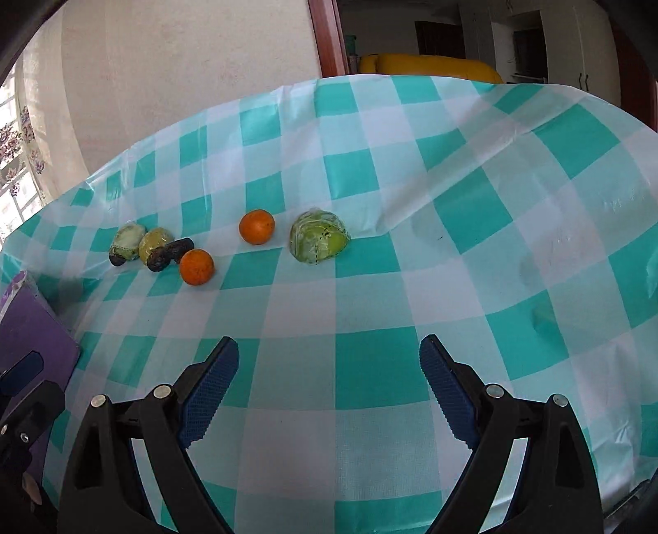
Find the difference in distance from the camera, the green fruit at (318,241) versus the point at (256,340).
Relative to the camera, the green fruit at (318,241) is deeper than the point at (256,340) by 46 millimeters.

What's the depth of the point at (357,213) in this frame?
From the lens, the point at (357,213) is about 270 millimeters away.

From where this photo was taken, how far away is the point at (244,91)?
From the viewpoint of this photo, the point at (244,91) is 565 millimeters away.

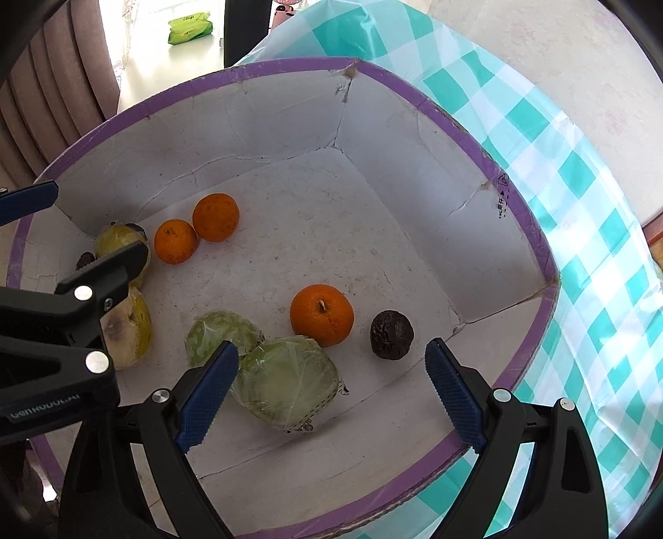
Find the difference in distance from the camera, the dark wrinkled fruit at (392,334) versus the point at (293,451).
Relative to the camera, the dark wrinkled fruit at (392,334) is deeper than the point at (293,451) by 36 millimeters.

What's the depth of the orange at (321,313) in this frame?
From the lens, the orange at (321,313) is about 164 millimeters away.

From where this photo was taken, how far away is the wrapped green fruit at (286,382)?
From the viewpoint of this photo, the wrapped green fruit at (286,382) is 133 millimeters away.

